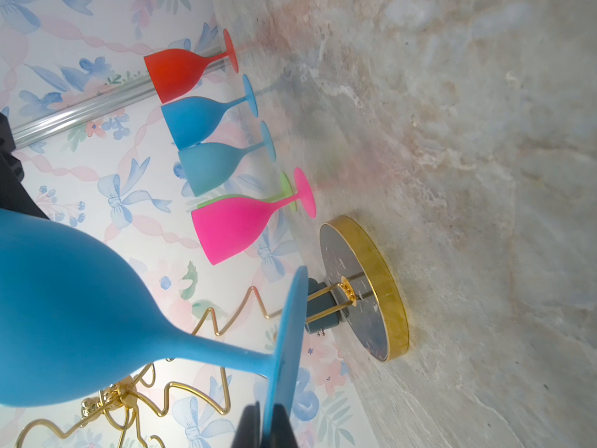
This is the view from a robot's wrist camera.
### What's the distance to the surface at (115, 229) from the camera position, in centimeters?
approximately 73.6 centimeters

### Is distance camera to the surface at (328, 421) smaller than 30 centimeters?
no

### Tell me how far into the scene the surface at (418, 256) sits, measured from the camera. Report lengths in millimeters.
approximately 231 millimeters

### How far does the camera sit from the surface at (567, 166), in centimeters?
approximately 11.9 centimeters

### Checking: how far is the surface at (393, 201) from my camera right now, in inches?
approximately 9.3 inches

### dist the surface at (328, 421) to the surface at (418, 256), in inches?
approximately 22.8 inches

